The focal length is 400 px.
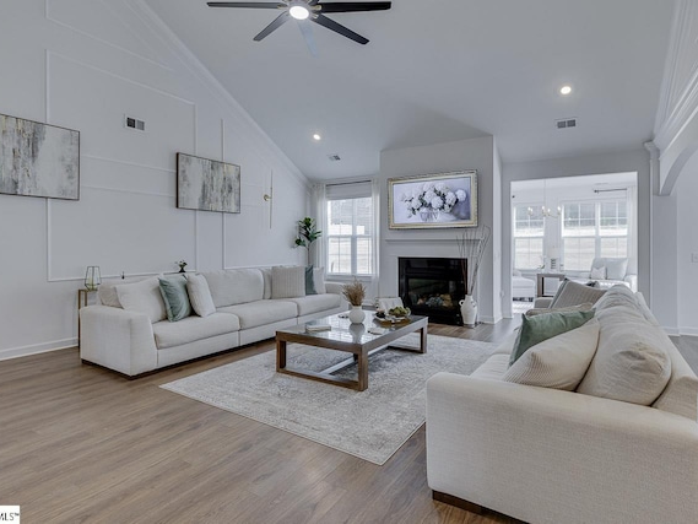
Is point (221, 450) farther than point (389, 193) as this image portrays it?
No

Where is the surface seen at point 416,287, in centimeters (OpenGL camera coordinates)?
(113, -43, -664)

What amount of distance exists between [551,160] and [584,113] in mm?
1266

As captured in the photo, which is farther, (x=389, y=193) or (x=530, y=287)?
(x=530, y=287)

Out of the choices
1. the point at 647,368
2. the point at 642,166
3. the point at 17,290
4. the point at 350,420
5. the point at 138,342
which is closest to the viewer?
the point at 647,368

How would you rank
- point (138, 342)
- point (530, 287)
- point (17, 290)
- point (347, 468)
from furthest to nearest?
point (530, 287), point (17, 290), point (138, 342), point (347, 468)

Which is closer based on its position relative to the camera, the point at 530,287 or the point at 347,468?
the point at 347,468

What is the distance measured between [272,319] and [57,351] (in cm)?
233

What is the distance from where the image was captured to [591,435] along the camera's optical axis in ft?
4.59

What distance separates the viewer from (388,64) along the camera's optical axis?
15.8 ft

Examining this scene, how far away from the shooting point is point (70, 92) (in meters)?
4.54

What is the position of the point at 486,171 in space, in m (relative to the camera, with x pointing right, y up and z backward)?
(2.02, 1.33, -5.82)

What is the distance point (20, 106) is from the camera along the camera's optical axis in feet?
13.6

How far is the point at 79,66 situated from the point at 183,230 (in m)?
2.23

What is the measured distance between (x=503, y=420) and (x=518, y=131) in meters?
5.01

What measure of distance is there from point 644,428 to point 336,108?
548cm

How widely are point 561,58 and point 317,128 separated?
359 centimetres

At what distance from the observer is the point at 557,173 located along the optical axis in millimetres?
6112

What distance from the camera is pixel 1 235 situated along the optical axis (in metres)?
4.07

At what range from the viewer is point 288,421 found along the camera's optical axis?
264 centimetres

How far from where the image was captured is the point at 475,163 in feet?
19.4

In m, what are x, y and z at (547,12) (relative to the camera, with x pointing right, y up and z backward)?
(1.85, 2.31, -3.68)

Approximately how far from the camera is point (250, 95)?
20.0 ft
